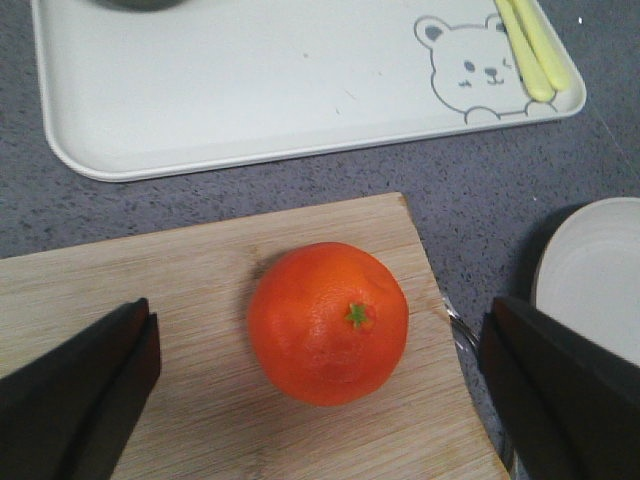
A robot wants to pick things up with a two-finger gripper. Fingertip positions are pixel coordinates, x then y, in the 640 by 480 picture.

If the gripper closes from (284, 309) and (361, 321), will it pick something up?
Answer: No

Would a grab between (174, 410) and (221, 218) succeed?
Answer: No

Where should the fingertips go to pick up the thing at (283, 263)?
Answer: [[272, 238], [374, 418]]

